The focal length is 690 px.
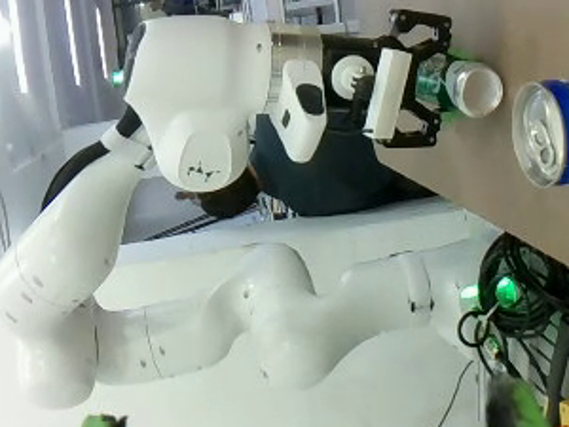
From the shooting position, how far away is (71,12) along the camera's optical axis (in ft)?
20.07

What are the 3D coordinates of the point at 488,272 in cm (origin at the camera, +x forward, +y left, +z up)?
(93.6, -28.9, -8.3)

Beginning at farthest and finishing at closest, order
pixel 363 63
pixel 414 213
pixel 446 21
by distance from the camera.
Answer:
1. pixel 414 213
2. pixel 446 21
3. pixel 363 63

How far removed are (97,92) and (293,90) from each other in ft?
21.25

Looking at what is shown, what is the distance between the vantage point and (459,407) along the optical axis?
1.92 m

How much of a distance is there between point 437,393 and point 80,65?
212.45 inches

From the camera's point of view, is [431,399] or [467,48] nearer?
[467,48]

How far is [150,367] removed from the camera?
3.215ft

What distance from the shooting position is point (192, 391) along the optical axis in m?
2.00

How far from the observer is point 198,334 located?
3.211 ft

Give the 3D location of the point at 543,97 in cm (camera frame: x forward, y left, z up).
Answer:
(31.0, -12.5, 5.6)

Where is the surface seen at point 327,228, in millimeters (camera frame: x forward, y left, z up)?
(2028, -127, -45)

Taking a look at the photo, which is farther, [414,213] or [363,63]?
[414,213]

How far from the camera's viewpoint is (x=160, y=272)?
76.58 inches

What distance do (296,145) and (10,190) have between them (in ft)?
14.42

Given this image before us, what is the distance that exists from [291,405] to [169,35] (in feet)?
5.35

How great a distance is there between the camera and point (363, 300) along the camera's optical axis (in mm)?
961

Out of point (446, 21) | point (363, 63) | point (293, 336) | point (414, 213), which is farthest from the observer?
point (414, 213)

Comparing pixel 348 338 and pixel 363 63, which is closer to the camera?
pixel 363 63

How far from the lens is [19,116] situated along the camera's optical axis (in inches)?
194.17

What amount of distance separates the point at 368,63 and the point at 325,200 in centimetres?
163.8

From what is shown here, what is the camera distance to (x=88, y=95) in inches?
258.60

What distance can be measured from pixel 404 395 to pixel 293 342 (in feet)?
4.15
